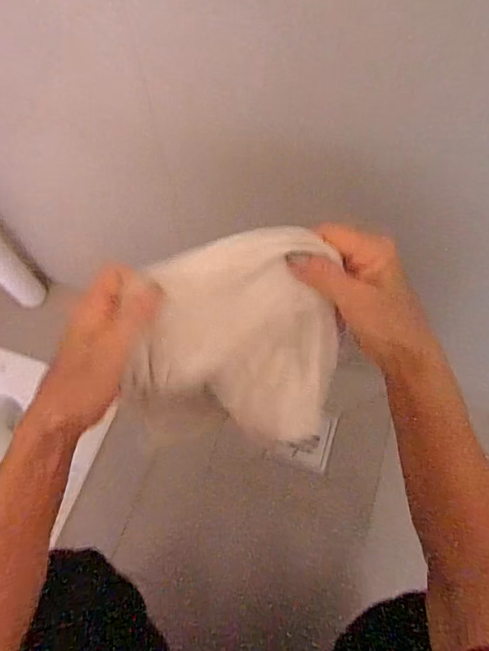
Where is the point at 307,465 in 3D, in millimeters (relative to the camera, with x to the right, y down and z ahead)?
(98, 217, 727)

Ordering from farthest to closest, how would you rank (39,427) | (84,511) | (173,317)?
(84,511), (173,317), (39,427)

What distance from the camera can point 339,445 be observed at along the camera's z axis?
2.380 ft

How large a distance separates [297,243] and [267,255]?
0.072ft

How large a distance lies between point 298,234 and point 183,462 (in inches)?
20.13

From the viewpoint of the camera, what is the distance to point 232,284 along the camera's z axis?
1.077 feet

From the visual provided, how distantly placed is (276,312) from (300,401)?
0.069m

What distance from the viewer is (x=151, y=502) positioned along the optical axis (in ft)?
2.330

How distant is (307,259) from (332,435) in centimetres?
47.8

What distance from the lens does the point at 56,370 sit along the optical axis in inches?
11.97

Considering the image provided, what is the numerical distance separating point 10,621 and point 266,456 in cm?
47.3

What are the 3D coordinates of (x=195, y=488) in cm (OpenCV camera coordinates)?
(-7.4, 24.8, 72.1)

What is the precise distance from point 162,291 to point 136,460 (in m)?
0.476

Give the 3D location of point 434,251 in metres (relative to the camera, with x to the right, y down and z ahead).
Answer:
(0.270, -0.106, 0.670)

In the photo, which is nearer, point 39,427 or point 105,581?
point 39,427

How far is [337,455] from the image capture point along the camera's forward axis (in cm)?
72.4

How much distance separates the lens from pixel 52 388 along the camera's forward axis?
30.2 cm

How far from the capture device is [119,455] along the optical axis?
28.53 inches

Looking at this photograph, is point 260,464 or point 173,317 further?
point 260,464

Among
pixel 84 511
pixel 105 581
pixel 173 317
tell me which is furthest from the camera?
pixel 84 511

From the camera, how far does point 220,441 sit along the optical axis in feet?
2.408

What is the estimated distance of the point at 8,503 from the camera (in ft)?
0.964

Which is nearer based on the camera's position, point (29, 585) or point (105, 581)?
point (29, 585)
